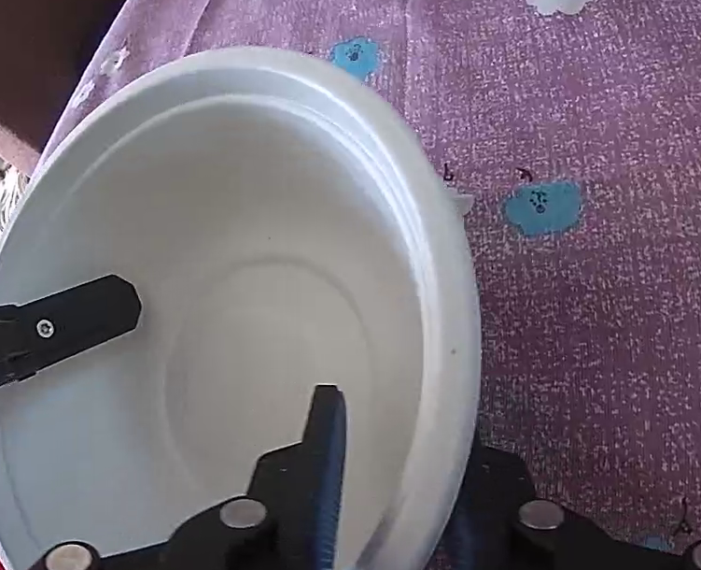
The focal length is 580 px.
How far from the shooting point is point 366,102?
109 mm

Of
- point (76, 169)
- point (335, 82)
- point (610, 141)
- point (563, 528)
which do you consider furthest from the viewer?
point (76, 169)

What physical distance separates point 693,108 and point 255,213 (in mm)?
123

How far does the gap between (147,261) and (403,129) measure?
101 mm

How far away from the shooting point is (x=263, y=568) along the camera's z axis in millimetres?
70

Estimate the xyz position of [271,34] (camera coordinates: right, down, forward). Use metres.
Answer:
(-0.039, -0.118, 0.251)

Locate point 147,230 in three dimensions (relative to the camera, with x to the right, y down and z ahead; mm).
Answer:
(-62, -16, 166)

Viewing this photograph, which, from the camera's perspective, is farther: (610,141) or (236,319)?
(236,319)

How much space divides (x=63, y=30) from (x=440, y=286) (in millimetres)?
1370

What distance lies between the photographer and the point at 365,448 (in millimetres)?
137

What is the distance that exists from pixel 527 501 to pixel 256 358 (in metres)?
0.10

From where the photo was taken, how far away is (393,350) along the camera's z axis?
13.6cm

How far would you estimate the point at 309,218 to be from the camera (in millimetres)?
149

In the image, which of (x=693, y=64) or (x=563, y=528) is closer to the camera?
(x=563, y=528)

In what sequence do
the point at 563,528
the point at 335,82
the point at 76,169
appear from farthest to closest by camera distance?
the point at 76,169, the point at 335,82, the point at 563,528

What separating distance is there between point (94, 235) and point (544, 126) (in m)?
0.14

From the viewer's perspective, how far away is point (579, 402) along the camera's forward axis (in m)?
0.12

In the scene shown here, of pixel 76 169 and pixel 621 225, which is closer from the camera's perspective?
pixel 621 225

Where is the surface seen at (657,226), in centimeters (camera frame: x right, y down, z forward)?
(7.2, -1.3, 12.0)

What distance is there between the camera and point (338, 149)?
0.13 m

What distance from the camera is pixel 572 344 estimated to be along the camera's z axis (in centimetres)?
12.3

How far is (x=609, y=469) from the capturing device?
10.8 centimetres

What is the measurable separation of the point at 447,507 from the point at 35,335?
0.12 meters
